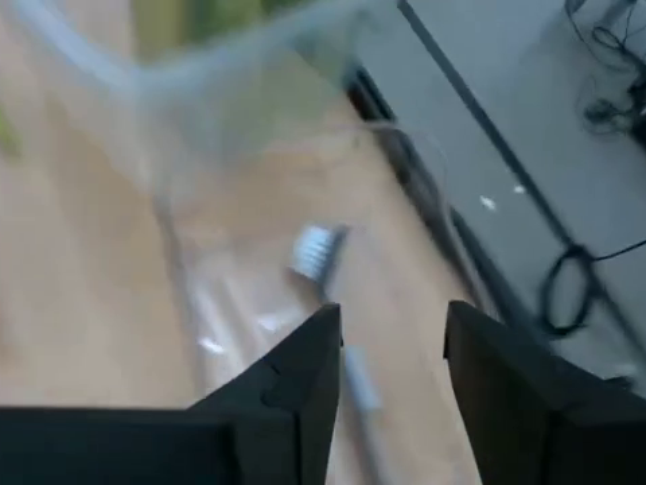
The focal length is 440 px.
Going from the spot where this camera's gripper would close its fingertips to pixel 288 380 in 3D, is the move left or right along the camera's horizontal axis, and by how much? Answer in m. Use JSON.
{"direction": "left", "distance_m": 0.022}

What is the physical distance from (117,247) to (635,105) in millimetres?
2429

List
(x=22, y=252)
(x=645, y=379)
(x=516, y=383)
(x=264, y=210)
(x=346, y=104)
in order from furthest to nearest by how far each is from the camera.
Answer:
(x=645, y=379) → (x=346, y=104) → (x=264, y=210) → (x=22, y=252) → (x=516, y=383)

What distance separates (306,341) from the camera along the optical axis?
8.1 cm

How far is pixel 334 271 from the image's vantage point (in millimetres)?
335

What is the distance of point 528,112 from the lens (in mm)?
1788

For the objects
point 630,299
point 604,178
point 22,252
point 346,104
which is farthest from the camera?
point 604,178

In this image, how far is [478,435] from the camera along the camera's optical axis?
8.3 cm

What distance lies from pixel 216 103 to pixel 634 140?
2.23 metres

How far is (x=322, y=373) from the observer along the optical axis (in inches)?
2.92

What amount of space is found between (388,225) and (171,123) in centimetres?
20.1

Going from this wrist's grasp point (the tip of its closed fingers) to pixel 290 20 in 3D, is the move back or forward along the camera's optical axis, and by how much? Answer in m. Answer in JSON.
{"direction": "forward", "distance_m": 0.115}

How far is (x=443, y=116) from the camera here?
65.75 inches

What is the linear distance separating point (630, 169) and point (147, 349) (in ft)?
6.89

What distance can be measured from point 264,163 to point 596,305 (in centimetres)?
145.4

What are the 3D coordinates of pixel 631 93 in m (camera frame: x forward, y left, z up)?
(2.000, -1.499, 0.722)

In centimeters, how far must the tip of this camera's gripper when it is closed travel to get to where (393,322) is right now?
22.9

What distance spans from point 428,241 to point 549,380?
12.27 inches

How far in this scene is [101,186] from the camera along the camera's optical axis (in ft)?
1.05

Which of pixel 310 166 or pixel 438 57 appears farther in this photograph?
pixel 438 57

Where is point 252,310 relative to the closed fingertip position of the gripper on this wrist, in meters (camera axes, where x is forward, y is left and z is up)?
(0.200, 0.066, -0.029)

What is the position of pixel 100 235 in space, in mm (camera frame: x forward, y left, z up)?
(305, 152, 5)

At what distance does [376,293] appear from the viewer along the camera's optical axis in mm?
337

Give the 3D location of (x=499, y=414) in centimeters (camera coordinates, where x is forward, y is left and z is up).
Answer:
(7.3, -3.1, -3.0)

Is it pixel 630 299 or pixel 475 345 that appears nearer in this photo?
pixel 475 345

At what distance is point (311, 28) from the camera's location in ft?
0.75

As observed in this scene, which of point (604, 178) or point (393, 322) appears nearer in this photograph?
point (393, 322)
